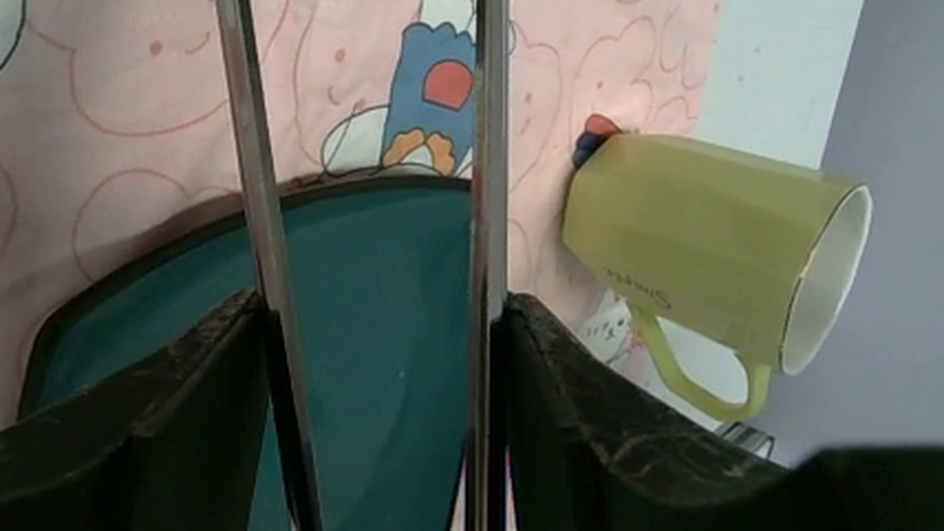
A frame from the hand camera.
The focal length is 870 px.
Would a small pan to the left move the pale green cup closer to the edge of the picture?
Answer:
Yes
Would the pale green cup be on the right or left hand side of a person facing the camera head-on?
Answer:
Left
